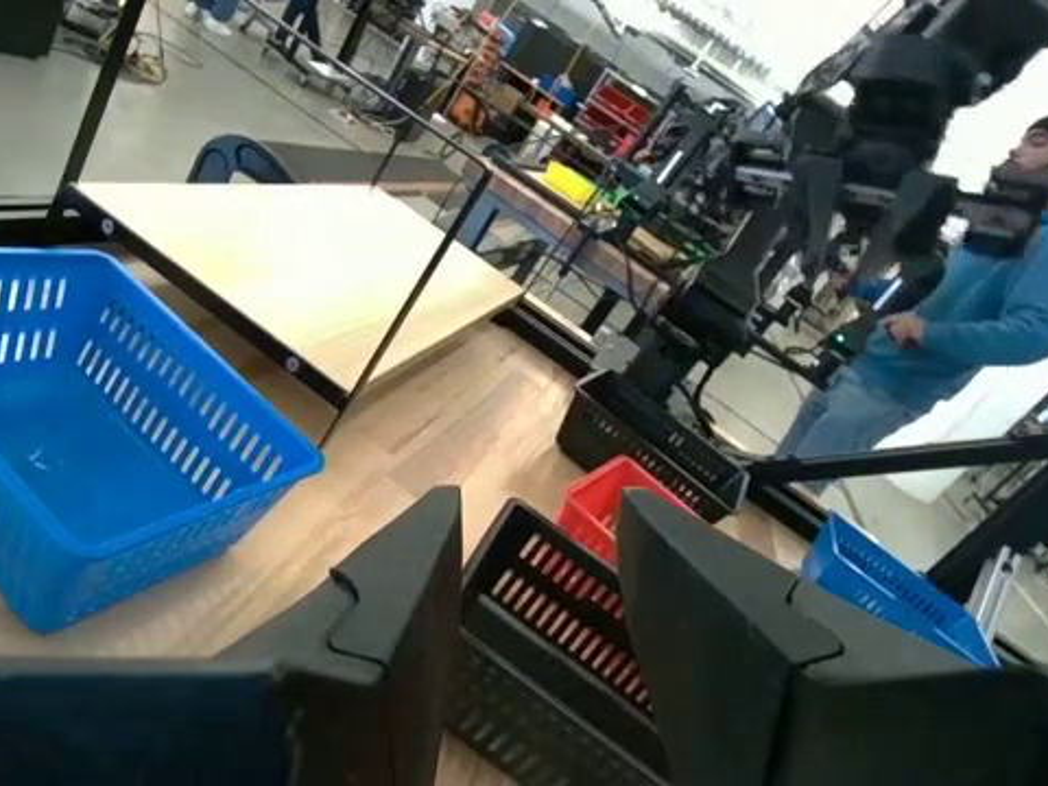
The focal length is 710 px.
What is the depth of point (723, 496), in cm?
59.0
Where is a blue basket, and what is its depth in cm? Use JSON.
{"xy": [97, 457], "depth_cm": 30.1}
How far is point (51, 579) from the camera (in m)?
0.204
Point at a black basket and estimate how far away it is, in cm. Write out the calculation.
Pixel: (616, 424)
Opposite edges: (573, 402), (729, 514)
Span in the image = √((729 − 573)² + (514 − 402)²) = 192 px
True span ≈ 14.5 cm
Depth = focal length × true span / span in the image = 710 × 14.5 / 192 = 53.6 cm
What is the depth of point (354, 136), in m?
3.981
